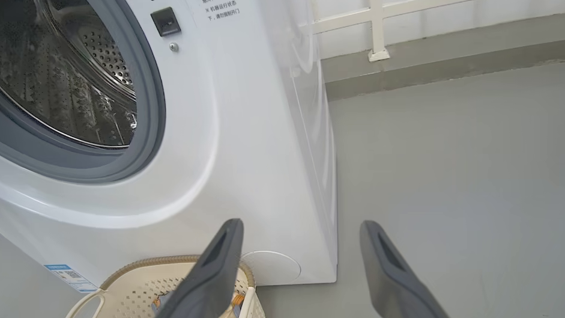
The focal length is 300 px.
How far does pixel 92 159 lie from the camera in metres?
0.44

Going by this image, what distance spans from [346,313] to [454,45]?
0.90 metres

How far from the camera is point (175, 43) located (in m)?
0.29

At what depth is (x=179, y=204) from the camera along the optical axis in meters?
0.42

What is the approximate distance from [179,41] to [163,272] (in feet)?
1.29

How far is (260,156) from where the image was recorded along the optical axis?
34.2 cm

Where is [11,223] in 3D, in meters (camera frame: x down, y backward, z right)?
(0.110, -0.489, -0.462)

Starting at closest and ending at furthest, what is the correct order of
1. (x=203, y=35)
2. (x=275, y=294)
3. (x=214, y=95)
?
(x=203, y=35), (x=214, y=95), (x=275, y=294)

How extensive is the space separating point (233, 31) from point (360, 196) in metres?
0.48

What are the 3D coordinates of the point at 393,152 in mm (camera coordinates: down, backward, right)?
(-14, -728, 279)

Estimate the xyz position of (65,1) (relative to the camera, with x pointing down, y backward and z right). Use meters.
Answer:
(-0.318, -0.608, -0.439)

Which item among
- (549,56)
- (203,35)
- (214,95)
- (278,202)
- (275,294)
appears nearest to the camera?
(203,35)

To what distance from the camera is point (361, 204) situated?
24.76 inches

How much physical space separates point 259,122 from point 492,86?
0.83 meters

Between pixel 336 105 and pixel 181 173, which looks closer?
pixel 181 173

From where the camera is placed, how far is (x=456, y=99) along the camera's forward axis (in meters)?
0.83

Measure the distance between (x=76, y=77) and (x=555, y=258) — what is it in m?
0.96

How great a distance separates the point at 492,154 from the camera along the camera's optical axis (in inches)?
24.80

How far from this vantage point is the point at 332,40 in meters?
1.05

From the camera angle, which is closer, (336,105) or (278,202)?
(278,202)

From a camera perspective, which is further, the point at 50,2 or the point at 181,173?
the point at 50,2

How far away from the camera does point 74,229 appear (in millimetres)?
478

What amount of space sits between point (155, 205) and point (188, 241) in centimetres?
7.7
